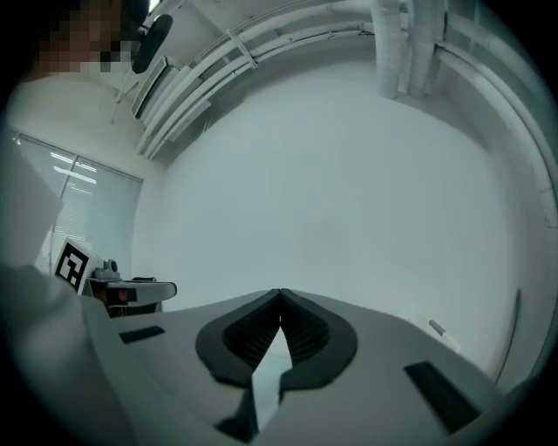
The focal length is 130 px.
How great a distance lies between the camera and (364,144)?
1.579 feet

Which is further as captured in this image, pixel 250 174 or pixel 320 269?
pixel 250 174

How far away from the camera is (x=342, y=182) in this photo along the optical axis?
0.506 meters

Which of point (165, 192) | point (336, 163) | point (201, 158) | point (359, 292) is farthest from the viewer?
point (165, 192)

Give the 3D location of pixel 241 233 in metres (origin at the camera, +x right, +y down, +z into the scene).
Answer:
(-0.201, 0.056, 0.677)

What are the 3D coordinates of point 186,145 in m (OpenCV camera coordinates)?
(-1.249, -1.021, 1.391)

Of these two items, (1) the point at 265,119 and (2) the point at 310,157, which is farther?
(1) the point at 265,119

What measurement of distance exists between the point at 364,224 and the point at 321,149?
0.399 metres

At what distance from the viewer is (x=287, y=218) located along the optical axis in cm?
58.7

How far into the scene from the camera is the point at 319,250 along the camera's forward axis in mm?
500

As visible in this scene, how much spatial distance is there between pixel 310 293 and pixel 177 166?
1941mm

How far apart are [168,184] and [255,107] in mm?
1420

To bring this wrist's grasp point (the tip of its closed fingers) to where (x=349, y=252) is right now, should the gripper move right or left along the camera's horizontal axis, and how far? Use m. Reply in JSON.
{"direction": "right", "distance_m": 0.263}

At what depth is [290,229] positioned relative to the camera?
56.8cm

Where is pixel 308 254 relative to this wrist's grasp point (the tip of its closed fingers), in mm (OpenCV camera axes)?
(120, 78, 409)

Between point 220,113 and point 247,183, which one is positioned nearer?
point 247,183

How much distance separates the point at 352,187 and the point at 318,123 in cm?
42.4

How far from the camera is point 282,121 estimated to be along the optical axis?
28.12 inches

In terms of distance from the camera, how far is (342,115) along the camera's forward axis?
547 mm

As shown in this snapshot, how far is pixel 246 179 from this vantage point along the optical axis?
0.745m

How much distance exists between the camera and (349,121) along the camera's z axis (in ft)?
1.725

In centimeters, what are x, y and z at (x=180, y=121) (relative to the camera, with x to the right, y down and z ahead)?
(-112.1, -113.4, 104.6)

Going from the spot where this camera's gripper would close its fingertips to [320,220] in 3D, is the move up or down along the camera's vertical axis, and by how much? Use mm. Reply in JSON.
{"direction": "up", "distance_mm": 59}

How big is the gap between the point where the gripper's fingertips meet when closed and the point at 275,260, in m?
0.481

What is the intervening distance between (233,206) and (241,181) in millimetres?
157

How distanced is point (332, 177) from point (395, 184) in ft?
0.848

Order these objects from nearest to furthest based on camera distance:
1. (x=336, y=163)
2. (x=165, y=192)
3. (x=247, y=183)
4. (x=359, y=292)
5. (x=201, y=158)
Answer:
(x=359, y=292)
(x=336, y=163)
(x=247, y=183)
(x=201, y=158)
(x=165, y=192)
